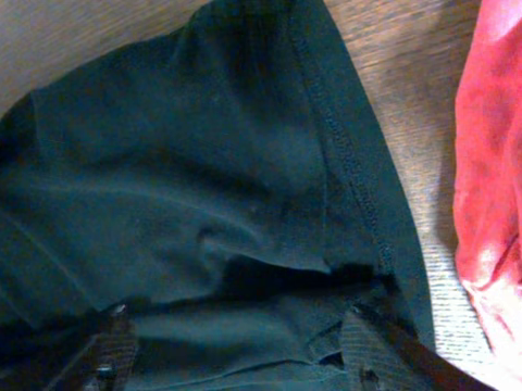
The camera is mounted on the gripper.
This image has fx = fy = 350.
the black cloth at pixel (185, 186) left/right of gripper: left
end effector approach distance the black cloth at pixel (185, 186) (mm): 107
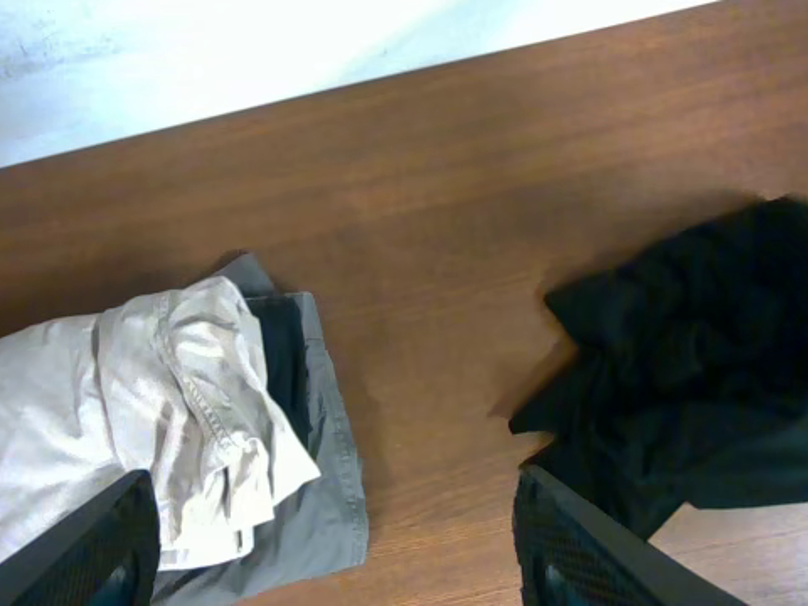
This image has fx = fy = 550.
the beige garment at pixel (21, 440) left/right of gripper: left
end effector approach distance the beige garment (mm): 219
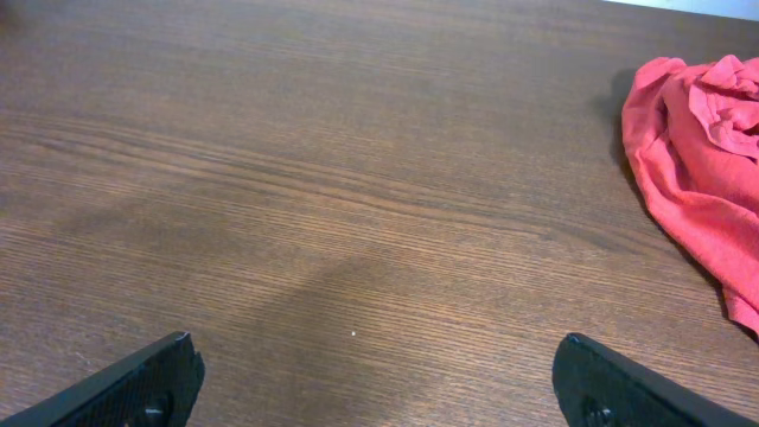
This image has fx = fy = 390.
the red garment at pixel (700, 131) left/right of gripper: right
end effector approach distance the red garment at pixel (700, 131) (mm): 194
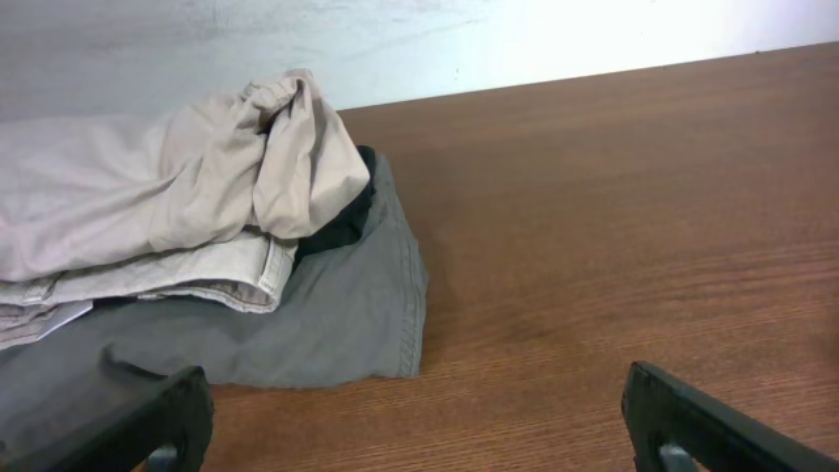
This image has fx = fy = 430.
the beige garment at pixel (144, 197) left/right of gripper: left
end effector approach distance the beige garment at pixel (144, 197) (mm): 155
